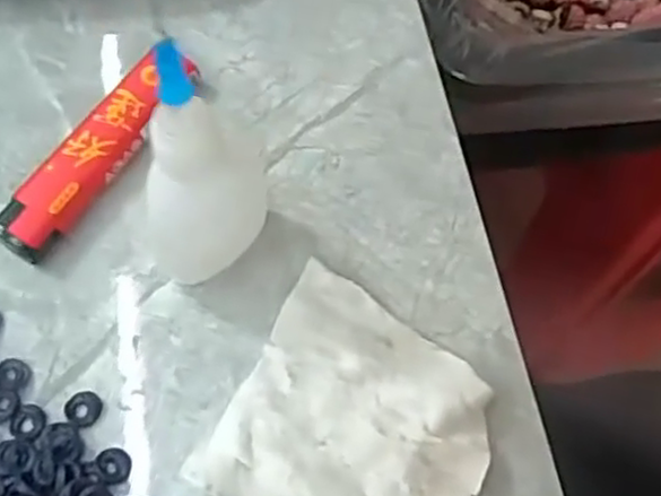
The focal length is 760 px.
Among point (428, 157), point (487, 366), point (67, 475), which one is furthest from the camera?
point (428, 157)

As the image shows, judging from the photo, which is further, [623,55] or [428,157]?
[623,55]

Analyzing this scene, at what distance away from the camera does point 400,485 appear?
0.619 feet

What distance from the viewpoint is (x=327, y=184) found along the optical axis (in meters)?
0.226

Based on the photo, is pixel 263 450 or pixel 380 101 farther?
pixel 380 101

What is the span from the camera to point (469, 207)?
226 millimetres

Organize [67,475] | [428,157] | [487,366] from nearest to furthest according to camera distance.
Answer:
[67,475] < [487,366] < [428,157]

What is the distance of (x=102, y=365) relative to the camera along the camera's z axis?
0.200 m

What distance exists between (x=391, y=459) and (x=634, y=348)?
761 millimetres

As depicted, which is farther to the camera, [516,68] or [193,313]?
[516,68]

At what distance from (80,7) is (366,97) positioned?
0.102 meters

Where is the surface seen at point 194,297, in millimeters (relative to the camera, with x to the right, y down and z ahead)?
(-38, 14, 209)

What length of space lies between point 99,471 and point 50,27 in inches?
5.79

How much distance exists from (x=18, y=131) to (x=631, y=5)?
1.533 feet

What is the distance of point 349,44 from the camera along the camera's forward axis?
0.248 meters

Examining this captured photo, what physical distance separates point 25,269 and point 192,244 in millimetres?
48

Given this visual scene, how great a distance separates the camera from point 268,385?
0.650ft

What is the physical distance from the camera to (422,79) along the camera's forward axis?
0.797ft

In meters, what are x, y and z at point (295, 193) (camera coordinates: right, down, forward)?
(-0.010, -0.016, 0.224)

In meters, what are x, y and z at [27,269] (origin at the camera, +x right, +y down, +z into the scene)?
(-0.087, 0.006, 0.210)

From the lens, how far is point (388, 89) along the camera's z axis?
24.1cm

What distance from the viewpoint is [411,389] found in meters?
0.197
